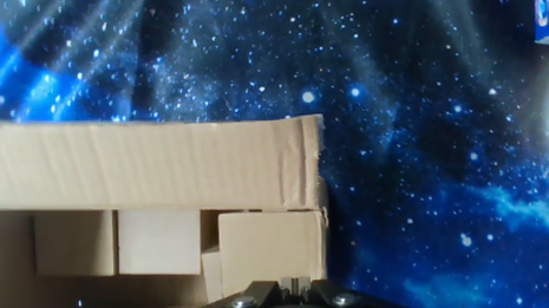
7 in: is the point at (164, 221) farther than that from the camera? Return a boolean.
true
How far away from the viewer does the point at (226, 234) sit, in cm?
Estimated at 29.5 cm.
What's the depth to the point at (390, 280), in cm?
43.4 cm.
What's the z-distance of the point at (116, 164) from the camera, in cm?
Somewhere near 28.5 cm.
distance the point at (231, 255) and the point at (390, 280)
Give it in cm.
Estimated: 18.7 cm.
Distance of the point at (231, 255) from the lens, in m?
Approximately 0.296 m.
